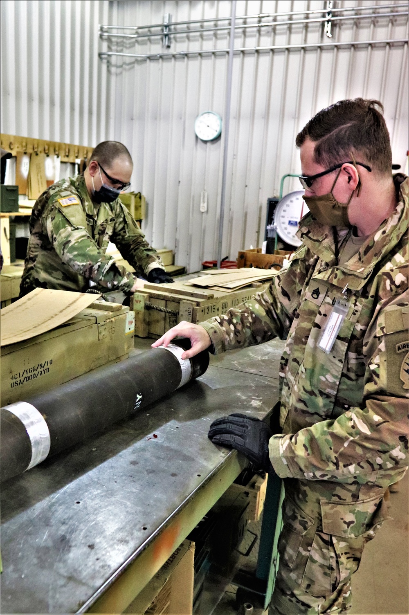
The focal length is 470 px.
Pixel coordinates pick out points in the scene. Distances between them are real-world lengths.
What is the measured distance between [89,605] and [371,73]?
5059 mm

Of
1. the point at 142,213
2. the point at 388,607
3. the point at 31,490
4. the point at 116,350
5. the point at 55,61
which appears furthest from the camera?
the point at 142,213

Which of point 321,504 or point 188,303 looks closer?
point 321,504

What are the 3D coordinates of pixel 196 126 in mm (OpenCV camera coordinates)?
(-92, -2096, 5426)

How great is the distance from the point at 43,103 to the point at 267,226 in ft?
8.75

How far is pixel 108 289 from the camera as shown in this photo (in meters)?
2.86

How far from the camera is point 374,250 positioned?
4.21ft

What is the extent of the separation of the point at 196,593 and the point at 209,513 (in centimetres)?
31

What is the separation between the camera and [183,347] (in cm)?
171

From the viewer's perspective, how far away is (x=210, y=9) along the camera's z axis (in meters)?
5.21

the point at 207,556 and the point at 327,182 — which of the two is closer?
the point at 327,182

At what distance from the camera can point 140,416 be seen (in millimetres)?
1520

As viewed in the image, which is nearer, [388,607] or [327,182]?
[327,182]

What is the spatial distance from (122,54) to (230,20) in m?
1.36

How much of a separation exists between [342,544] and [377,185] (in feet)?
3.41

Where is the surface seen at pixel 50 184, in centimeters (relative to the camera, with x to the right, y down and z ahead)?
(-164, -131, 499)

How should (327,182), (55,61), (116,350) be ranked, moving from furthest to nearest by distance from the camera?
(55,61) → (116,350) → (327,182)

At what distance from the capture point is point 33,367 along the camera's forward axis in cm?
145

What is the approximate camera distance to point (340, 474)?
1.21m

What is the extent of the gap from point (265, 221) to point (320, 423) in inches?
165

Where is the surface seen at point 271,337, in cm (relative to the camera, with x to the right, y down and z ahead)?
(26, 12, 182)

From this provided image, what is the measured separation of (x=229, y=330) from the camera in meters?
1.73

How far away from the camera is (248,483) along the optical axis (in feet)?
7.61
